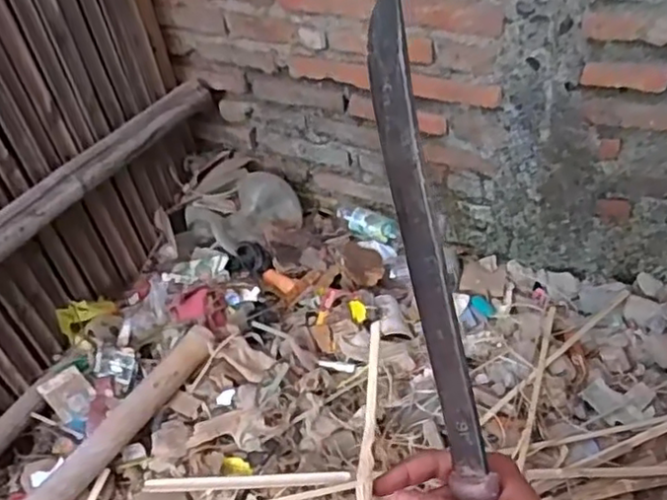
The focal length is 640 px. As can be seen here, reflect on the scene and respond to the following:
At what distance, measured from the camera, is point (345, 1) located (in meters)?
1.30

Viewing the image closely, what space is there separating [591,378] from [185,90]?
1.07 m

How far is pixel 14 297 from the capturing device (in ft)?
4.09

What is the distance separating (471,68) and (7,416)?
1.07m

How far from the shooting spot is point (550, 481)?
3.311 feet

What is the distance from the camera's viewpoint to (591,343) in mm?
1269

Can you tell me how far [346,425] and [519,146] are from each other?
2.094 ft

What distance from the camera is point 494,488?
375mm

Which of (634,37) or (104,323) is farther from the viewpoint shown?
(104,323)

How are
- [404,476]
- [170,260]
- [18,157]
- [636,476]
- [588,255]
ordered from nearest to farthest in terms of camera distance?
[404,476] < [636,476] < [18,157] < [588,255] < [170,260]

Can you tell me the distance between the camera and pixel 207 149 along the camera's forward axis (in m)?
1.75

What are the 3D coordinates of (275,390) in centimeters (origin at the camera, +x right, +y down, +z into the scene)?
(-10.5, 26.8, 119.6)

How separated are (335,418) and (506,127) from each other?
0.65 meters

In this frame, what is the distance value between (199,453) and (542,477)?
2.032ft

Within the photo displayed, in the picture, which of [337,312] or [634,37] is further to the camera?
[337,312]

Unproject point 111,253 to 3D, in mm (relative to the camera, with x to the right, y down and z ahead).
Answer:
(-466, 21, 1448)

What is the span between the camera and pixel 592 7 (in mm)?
1093

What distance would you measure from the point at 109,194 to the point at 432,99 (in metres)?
0.69

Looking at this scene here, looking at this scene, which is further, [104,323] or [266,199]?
[266,199]

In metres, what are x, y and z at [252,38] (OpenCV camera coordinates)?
(-0.160, -0.430, 1.469)

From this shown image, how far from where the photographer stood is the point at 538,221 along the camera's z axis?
135.1 centimetres

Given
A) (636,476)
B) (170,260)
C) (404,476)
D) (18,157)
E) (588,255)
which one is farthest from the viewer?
(170,260)

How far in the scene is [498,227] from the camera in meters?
1.40
